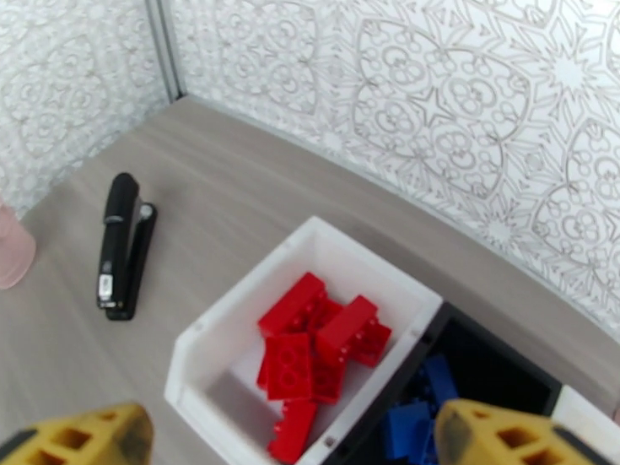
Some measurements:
If I want the fingers aimed exactly at the red lego at 293,430, how do I shift them without going forward? Answer: Left: 6mm; down: 129mm.
In the approach direction, what's the distance between the fingertips and the pink cup at 0,246? Answer: 215mm.
How far must you still advance to be level with the red lego at 293,430? Answer: 86mm.
